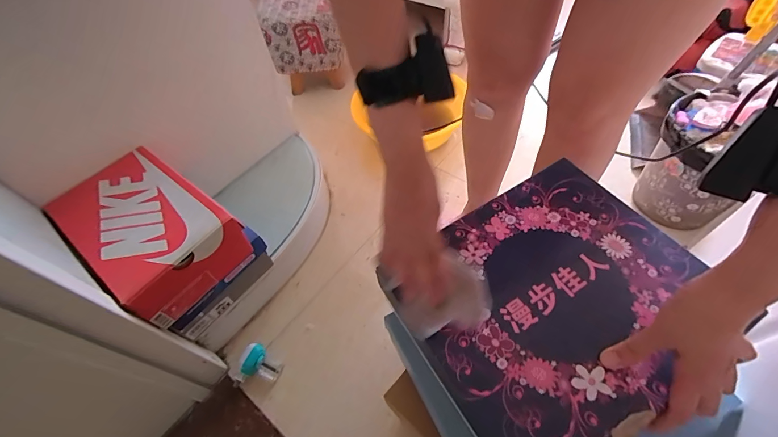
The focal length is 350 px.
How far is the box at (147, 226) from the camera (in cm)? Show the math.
Edges: (97, 172), (200, 300)
Real size ≈ 31.2 cm
Size in pixels = √((200 - 97)² + (300 - 172)²) = 164 px
Distance from the camera = focal length · real size / size in pixels = 350 · 31.2 / 164 = 66.6 cm
